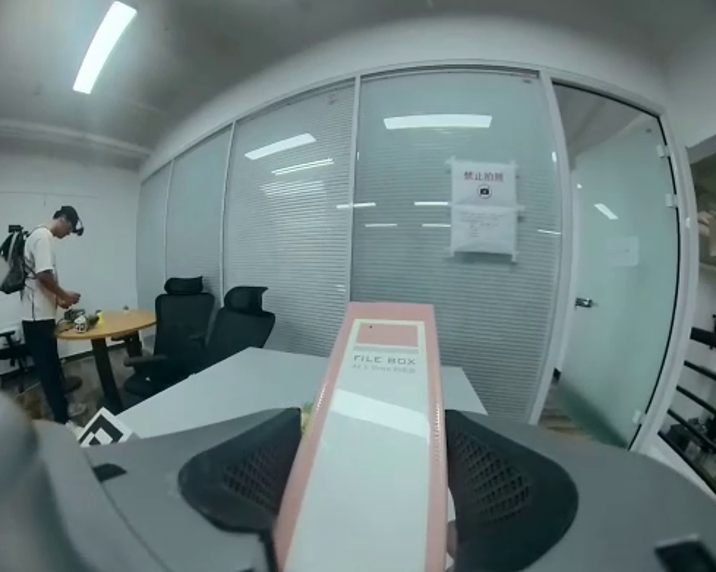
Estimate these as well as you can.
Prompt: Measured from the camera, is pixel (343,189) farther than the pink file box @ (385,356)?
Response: Yes

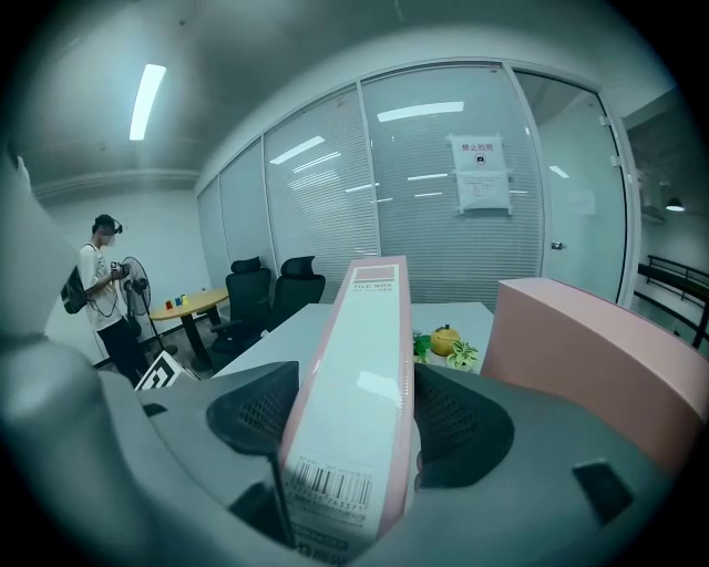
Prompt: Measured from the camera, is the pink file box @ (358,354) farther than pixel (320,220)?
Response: No

